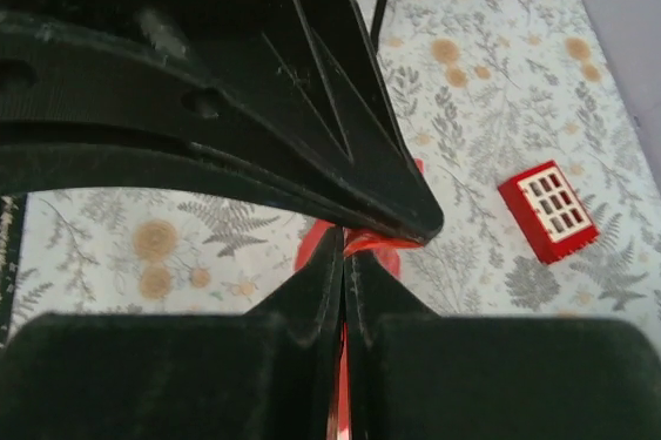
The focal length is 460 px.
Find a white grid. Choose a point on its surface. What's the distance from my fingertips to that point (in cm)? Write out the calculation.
Where the fingertips would meet: at (344, 237), depth ~ 14.9 cm
White grid: at (548, 193), depth ~ 49.8 cm
Ahead = object depth - fingertip depth = 49.8 - 14.9 = 34.9 cm
Right of the fingertips ~ 21.8 cm
Down from the fingertips ~ -0.2 cm
Straight-line distance = sqrt(ahead**2 + right**2 + down**2) = sqrt(34.9**2 + 21.8**2 + (-0.2)**2) = 41.1 cm
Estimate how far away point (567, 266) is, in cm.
50.5
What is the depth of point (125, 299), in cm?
41.1
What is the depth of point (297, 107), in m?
0.121
